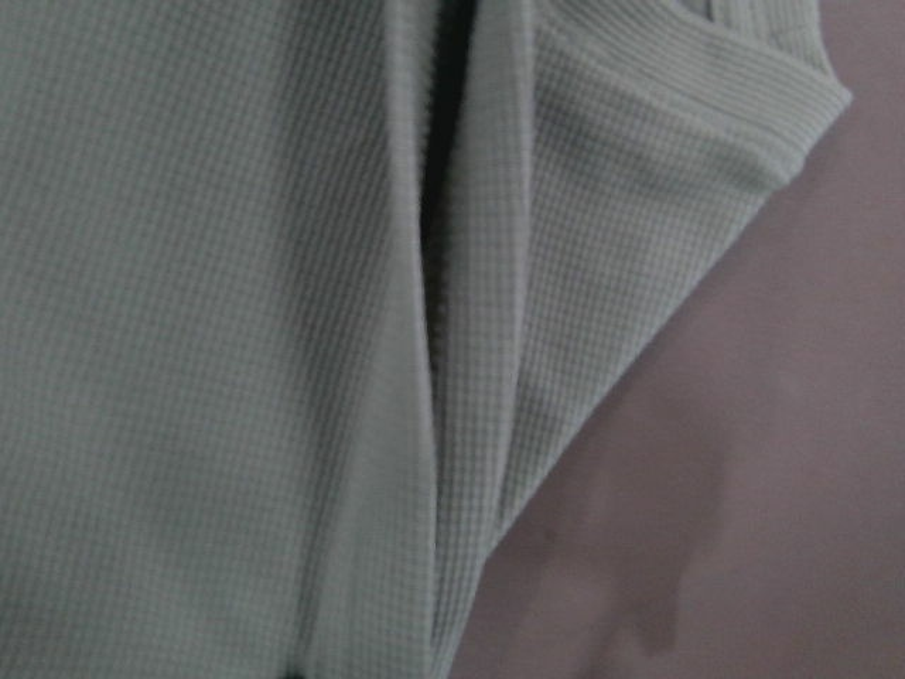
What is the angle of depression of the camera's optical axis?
Around 78 deg.
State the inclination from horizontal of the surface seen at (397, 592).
Around 26 deg.
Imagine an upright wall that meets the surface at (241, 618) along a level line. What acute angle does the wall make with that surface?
Around 87 deg.
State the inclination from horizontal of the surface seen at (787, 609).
Around 0 deg.
